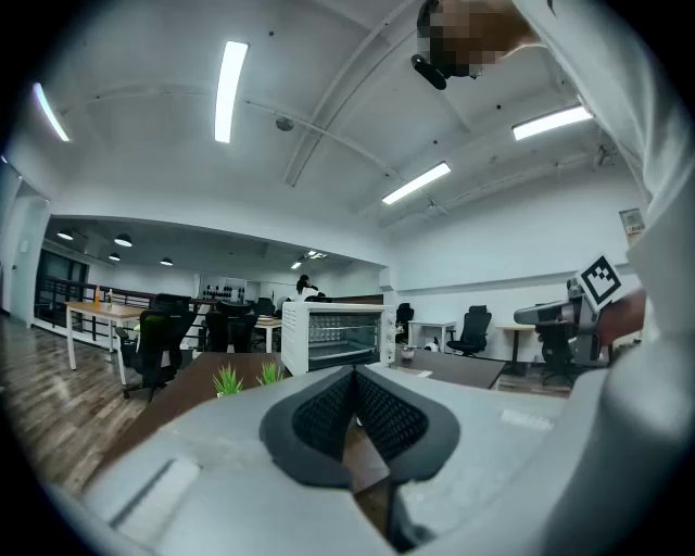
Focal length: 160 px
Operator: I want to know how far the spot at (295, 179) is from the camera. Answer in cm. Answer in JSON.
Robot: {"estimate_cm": 282.0}
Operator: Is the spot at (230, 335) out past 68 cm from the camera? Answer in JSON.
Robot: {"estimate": true}
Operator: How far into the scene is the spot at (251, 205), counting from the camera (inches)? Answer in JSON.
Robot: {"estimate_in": 99.0}
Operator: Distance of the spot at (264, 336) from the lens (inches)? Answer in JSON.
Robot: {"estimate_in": 145.5}
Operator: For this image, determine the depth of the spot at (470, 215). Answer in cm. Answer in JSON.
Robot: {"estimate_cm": 259.6}
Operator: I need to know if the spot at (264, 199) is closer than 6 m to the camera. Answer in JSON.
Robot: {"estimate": true}
